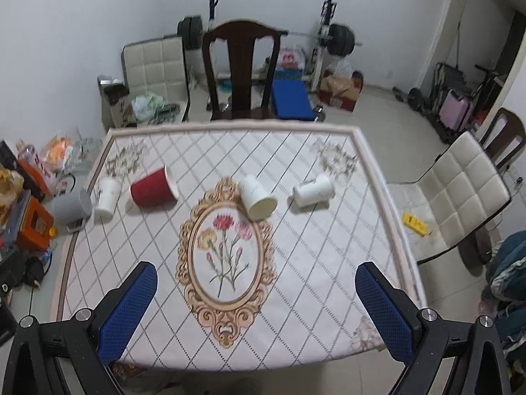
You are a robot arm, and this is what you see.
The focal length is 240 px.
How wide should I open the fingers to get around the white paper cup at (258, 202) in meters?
About 0.062 m across.
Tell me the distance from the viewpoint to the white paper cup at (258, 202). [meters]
Maybe 0.511 m.
